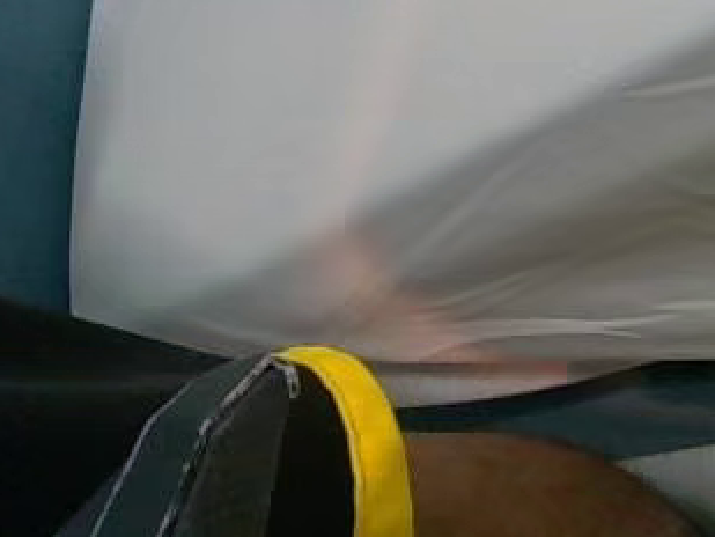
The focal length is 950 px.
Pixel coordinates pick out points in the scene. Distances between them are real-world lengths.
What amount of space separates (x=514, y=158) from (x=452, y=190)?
0.038 m

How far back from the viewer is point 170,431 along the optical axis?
0.300ft

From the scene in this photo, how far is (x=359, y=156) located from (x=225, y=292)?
5.83 inches

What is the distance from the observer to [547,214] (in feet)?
1.083

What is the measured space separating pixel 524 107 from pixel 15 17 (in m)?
0.434

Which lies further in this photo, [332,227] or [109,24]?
[109,24]

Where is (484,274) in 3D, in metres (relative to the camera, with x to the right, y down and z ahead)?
(0.052, 0.002, 0.382)

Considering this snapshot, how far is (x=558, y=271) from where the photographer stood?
0.363 meters

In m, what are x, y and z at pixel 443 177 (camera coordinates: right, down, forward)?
(0.031, -0.033, 0.342)

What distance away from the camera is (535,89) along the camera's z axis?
29.6 cm

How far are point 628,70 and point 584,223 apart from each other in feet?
0.257

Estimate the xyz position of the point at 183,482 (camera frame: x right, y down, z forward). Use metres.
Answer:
(-0.014, 0.018, 0.083)

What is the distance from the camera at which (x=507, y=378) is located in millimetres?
463

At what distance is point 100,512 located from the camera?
83 millimetres

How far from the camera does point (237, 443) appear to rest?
9.6 centimetres

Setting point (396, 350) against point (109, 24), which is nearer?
point (396, 350)

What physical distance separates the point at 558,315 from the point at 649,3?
0.167m

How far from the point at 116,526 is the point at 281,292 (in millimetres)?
396

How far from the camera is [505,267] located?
1.220ft

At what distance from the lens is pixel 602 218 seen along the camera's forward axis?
32.1cm
